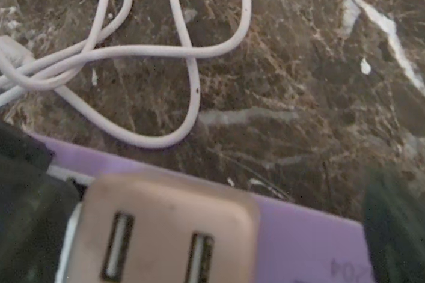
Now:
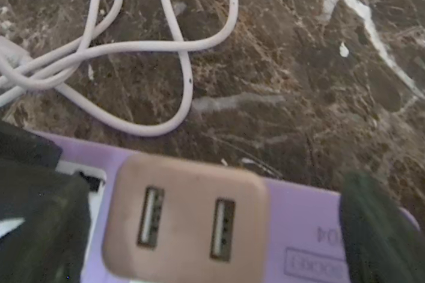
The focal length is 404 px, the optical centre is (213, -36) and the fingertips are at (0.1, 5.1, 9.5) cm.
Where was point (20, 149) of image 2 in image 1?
[9, 145]
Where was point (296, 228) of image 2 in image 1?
[306, 259]
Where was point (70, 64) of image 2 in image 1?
[73, 65]
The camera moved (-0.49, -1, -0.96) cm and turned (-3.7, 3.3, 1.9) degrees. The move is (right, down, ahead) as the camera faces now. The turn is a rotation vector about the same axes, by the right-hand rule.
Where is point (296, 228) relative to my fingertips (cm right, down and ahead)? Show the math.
Same point in image 1: (306, 259)
Lens distortion: small, but non-square pixels can throw off triangulation
Depth by eye ≈ 13.8 cm
Right of the camera ≈ 2.8 cm
Down from the camera ≈ 8.4 cm
From the fingertips = (right, down, depth) - fingertips = (2.8, 8.4, 13.8) - (0.1, 5.1, 9.5) = (2.7, 3.3, 4.3) cm
Between the fingers? no
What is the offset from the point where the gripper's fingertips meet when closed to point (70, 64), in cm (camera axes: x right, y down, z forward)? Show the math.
Same point in image 1: (73, 65)
Lens distortion: small
With the camera's turn undone = (73, 65) rotated by (3.7, -3.3, -1.9) degrees = (52, 45)
Shift in y = 45 - 64 = -19 px
Pixels from centre = 45 - (-36) = 81 px
Depth = (focal length * move down - pixels from centre * move ahead) / shift = (404 * (-1) - 81 * (-0.96)) / (-19) = (-404 - (-77.76)) / (-19) = -326.24 / (-19) = 17.2 cm
Right of the camera ≈ -6.1 cm
Down from the camera ≈ 4.0 cm
From the fingertips = (right, down, depth) - fingertips = (-6.1, 4.0, 17.2) - (0.1, 5.1, 9.5) = (-6.2, -1.1, 7.7) cm
Between the fingers? no
